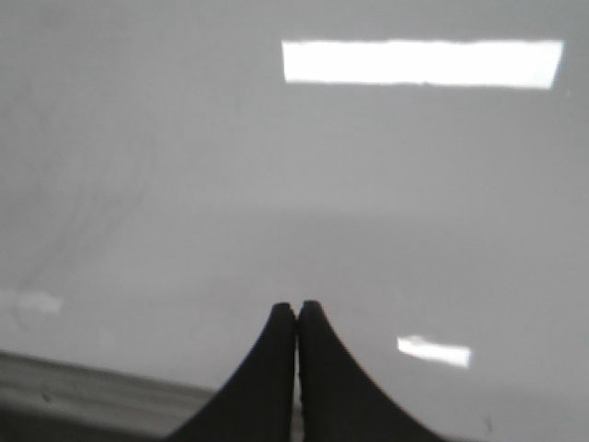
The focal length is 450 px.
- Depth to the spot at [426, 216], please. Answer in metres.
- It's about 0.177 m away.
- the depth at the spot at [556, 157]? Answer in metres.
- 0.174 m from the camera.
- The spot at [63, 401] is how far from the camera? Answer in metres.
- Maybe 0.178 m.
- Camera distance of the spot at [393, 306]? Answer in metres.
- Close to 0.173 m.
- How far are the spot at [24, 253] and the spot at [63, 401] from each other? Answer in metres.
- About 0.065 m.
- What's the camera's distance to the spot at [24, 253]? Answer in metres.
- Close to 0.197 m.
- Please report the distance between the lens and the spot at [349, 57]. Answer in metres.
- Roughly 0.191 m from the viewpoint.
